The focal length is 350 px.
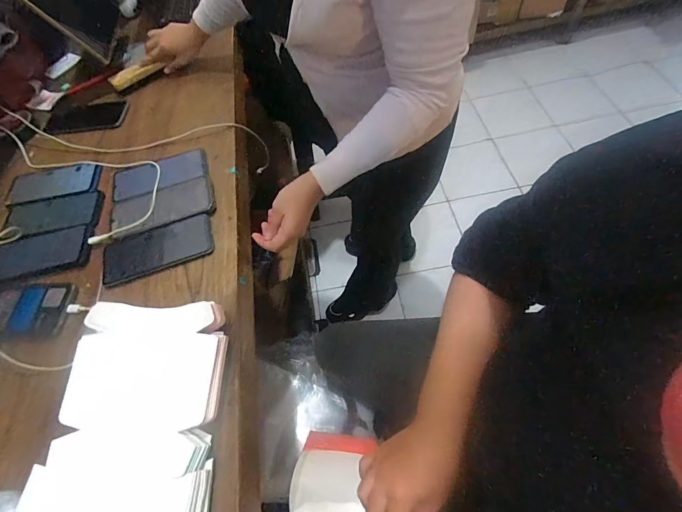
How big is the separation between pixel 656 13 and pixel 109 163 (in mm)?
2341

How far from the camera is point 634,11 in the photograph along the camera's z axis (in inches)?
64.85

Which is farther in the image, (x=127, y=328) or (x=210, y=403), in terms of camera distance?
(x=127, y=328)

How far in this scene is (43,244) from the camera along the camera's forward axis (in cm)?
53.4

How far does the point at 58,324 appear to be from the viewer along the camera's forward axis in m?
0.48

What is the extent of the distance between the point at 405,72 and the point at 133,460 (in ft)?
1.76

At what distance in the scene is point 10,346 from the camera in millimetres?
462

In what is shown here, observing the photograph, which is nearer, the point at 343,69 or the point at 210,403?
the point at 210,403

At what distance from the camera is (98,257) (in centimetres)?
51.9

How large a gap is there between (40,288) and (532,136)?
162.3 cm

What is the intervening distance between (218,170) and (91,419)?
39.0cm

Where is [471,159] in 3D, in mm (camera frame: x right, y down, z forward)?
(556, -411, 1504)

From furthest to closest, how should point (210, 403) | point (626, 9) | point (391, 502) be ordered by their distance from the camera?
point (626, 9) > point (210, 403) > point (391, 502)

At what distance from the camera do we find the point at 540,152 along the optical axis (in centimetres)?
146.6

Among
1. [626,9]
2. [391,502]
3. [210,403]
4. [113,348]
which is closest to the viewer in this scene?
[391,502]

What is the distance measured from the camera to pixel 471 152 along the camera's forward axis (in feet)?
4.88

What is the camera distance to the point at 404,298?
3.809 ft

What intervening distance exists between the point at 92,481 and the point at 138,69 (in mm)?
738

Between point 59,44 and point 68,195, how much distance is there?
45.4cm

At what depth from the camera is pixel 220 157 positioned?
60.5 centimetres

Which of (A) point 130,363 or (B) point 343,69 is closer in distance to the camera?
(A) point 130,363

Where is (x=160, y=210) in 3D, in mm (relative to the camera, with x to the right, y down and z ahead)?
(-282, -72, 552)

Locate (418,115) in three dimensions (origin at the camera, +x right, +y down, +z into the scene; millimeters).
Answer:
(100, -181, 453)
